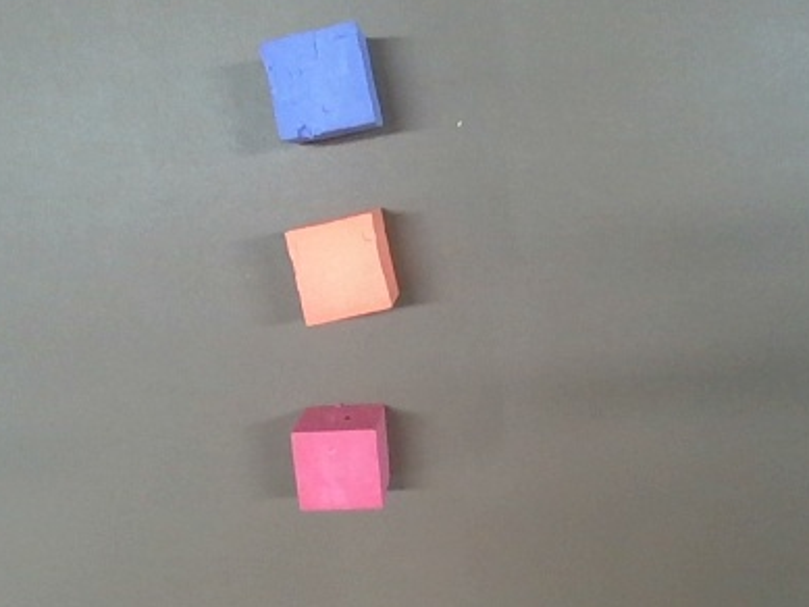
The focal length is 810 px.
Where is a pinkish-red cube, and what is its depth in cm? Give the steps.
Location: (337, 441)
Opposite edges: (340, 406), (340, 510)
Size in the image = 510 - 406 = 104 px
Physical size ≈ 7.6 cm
Depth = focal length × physical size / size in the image = 810 × 7.6 / 104 = 59.2 cm
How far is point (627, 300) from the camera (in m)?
0.576
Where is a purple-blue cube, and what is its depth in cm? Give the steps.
Location: (319, 71)
Opposite edges: (311, 31), (333, 137)
Size in the image = √((333 - 311)² + (137 - 31)²) = 108 px
Physical size ≈ 6.2 cm
Depth = focal length × physical size / size in the image = 810 × 6.2 / 108 = 46.5 cm
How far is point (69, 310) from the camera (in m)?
0.599
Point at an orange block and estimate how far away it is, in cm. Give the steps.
Location: (344, 258)
Opposite edges: (332, 221), (355, 314)
Size in the image = √((355 - 332)² + (314 - 221)²) = 96 px
Physical size ≈ 6.0 cm
Depth = focal length × physical size / size in the image = 810 × 6.0 / 96 = 50.6 cm
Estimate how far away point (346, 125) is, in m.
0.497
